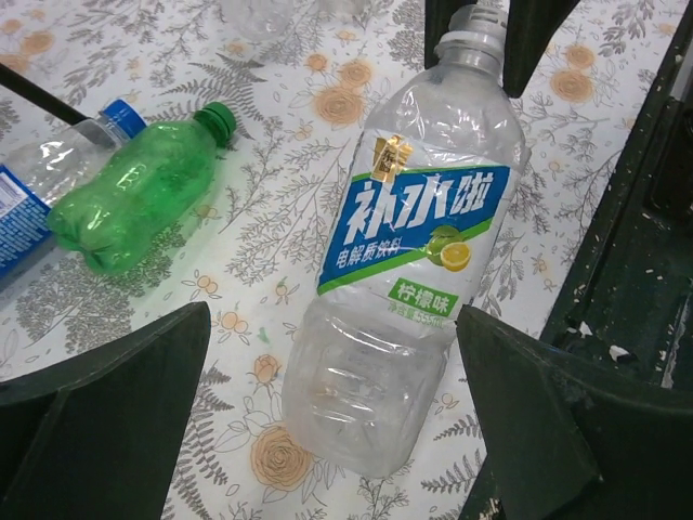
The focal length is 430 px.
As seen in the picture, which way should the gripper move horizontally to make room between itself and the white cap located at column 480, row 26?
Left
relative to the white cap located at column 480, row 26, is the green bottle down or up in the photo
Down
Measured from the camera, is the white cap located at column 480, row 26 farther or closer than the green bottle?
Closer
